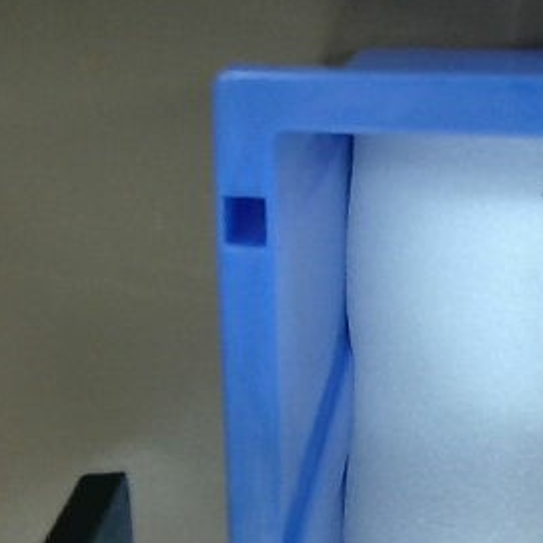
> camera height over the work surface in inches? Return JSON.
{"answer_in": 11.9}
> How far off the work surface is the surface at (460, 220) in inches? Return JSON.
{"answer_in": 1.0}
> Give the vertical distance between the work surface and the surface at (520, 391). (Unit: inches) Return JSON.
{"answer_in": 1.1}
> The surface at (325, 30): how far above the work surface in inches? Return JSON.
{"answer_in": 0.0}
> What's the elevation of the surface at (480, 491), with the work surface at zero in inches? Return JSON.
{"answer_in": 1.1}
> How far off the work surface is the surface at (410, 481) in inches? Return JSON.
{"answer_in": 1.1}
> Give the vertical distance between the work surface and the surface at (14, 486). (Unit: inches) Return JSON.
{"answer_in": 0.0}
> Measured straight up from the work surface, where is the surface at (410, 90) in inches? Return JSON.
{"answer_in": 5.4}
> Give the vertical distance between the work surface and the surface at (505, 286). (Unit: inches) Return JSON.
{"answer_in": 1.1}
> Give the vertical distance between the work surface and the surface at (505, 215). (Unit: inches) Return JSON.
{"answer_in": 1.1}
